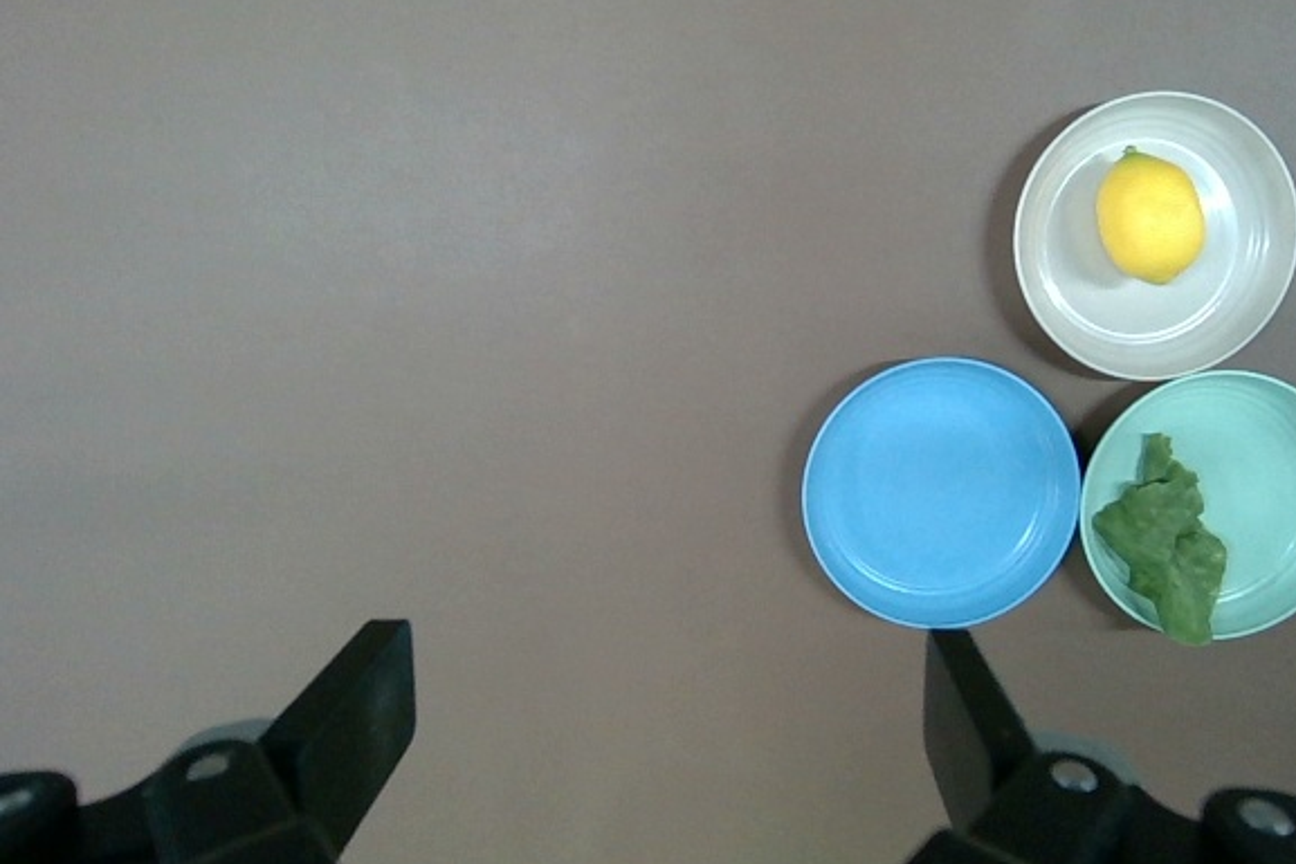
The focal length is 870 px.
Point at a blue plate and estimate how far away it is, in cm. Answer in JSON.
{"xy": [939, 476], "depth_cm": 62.9}
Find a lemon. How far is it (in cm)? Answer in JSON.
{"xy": [1151, 214], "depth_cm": 55.5}
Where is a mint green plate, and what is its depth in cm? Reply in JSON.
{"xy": [1270, 456], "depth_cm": 62.5}
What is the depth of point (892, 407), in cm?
62.3
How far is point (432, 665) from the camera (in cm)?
65.4
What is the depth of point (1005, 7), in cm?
60.3
